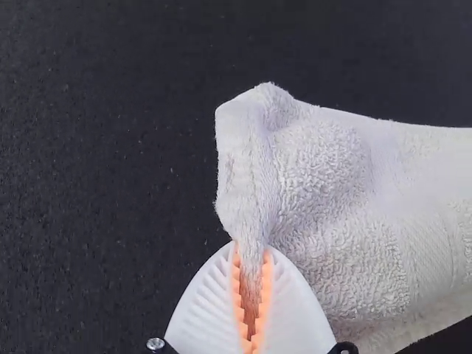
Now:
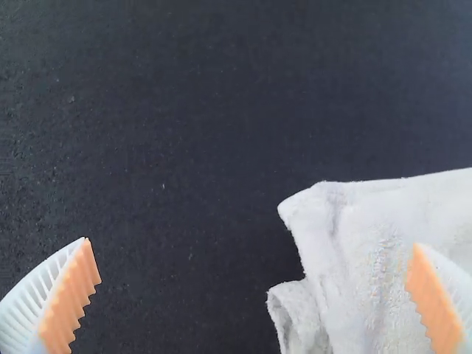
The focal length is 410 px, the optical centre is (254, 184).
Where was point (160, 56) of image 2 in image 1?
[161, 27]
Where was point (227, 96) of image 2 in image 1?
[236, 64]
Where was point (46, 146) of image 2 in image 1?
[44, 137]
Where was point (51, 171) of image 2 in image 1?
[51, 163]
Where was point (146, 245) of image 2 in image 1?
[156, 235]
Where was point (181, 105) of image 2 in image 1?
[186, 79]
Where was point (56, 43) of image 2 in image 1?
[49, 26]
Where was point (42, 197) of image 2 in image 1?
[43, 192]
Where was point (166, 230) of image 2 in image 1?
[177, 217]
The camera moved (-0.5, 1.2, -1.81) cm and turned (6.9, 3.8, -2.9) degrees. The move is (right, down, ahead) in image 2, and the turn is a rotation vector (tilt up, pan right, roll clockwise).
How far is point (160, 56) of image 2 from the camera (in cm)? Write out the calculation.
Match in image 1: (161, 27)
Lens distortion: too large to triangulate
Estimated depth ≈ 22.9 cm
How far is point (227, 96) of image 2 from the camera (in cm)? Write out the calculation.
Match in image 1: (236, 64)
Lens distortion: too large to triangulate
Estimated depth ≈ 23.0 cm
